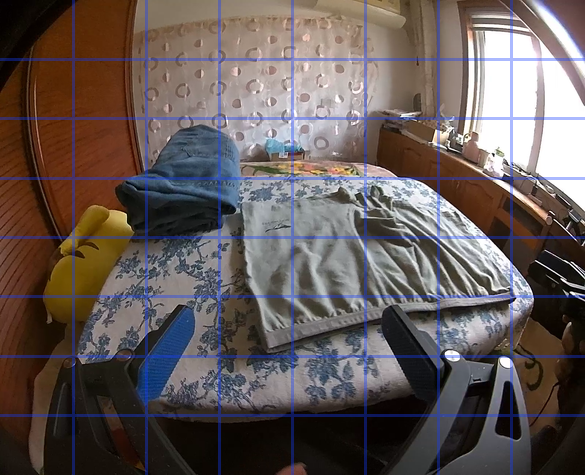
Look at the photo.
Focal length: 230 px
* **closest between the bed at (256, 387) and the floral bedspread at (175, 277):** bed
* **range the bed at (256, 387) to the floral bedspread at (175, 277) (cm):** 15.6
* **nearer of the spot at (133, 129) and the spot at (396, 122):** spot at (133, 129)
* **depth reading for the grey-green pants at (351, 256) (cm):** 26.6
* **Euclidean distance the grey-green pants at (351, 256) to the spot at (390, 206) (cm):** 17.9
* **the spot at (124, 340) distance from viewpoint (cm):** 16.5
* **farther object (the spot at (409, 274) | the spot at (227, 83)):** spot at (227, 83)
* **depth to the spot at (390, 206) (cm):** 37.8
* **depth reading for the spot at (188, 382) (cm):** 14.5
